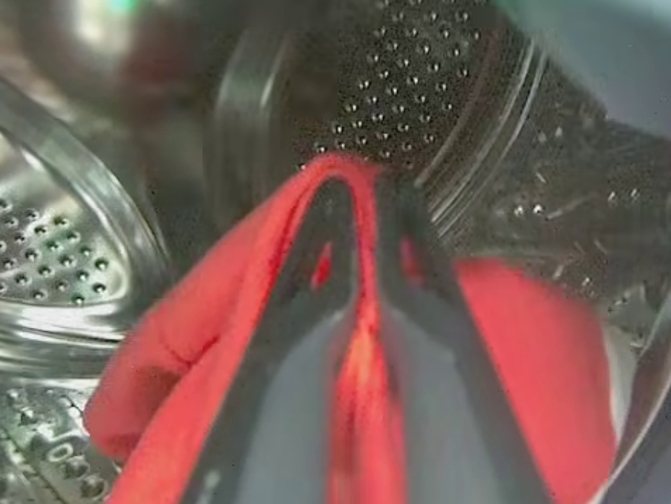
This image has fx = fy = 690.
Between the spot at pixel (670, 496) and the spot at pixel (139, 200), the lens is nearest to the spot at pixel (670, 496).
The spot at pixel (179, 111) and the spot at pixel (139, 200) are 6.7 cm apart.
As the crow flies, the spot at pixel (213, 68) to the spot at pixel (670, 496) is 34.0 cm.
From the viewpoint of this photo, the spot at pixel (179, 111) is 44.4 cm away.
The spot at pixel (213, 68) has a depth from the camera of 42.5 cm.
